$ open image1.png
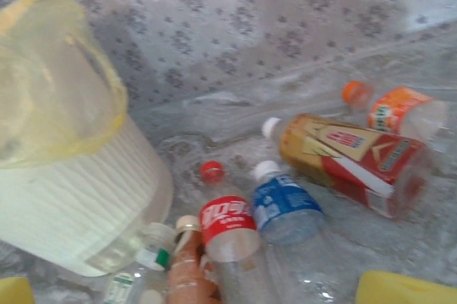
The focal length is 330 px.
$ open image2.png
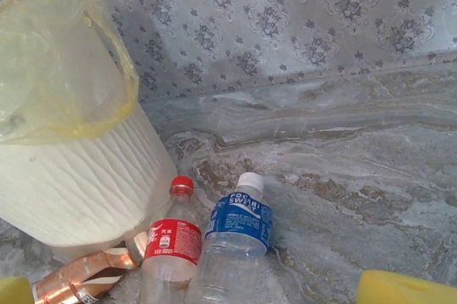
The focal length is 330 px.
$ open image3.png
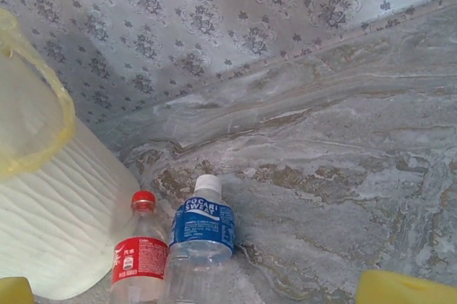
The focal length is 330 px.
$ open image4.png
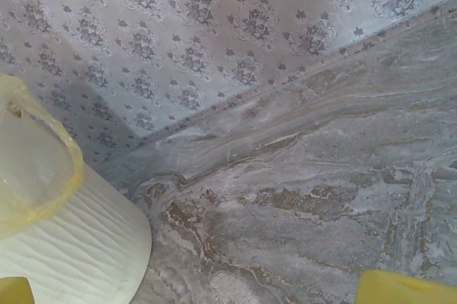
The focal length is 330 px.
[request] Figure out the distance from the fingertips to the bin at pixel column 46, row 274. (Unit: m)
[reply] The gap is 0.328 metres.
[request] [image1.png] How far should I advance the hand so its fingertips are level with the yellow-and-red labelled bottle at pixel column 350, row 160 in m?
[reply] Close to 0.213 metres.
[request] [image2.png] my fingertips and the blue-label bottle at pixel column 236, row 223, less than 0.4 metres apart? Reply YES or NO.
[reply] YES
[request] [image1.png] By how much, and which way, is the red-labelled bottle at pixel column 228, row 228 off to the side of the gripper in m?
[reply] About 0.038 metres to the right, I think.
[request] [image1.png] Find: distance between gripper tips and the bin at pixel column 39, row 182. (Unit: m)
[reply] Distance is 0.273 metres.
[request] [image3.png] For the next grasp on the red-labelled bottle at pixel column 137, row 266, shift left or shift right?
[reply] My answer: left.
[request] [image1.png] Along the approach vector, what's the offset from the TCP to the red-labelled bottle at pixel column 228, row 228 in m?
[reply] It's 0.208 metres.
